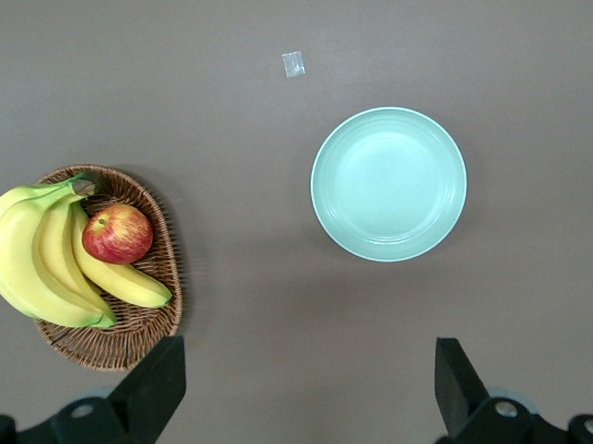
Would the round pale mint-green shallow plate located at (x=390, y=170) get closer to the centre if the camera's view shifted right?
yes
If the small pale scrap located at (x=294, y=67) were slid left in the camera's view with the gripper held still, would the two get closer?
no
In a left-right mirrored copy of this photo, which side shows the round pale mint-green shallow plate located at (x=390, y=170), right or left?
left
